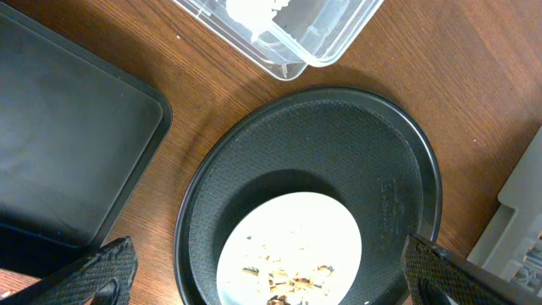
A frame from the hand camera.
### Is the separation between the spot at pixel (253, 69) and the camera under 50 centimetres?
yes

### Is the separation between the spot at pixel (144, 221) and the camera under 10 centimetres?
no

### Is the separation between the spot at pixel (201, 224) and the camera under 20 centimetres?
no

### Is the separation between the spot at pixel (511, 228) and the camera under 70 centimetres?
yes

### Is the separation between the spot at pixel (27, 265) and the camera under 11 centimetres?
no

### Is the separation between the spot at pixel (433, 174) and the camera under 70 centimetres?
yes

